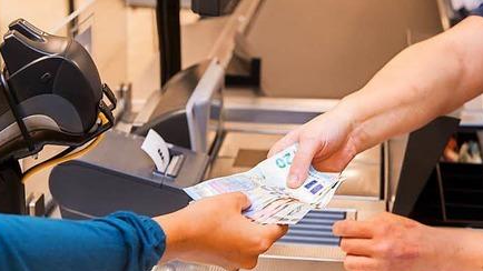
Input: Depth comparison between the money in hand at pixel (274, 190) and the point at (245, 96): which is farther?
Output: point at (245, 96)
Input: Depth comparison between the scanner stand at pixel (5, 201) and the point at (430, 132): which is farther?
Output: point at (430, 132)
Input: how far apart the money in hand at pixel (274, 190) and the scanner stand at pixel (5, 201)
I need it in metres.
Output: 0.349
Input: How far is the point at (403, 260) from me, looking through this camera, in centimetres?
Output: 174.1
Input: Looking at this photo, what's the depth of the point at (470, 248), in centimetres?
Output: 176.4
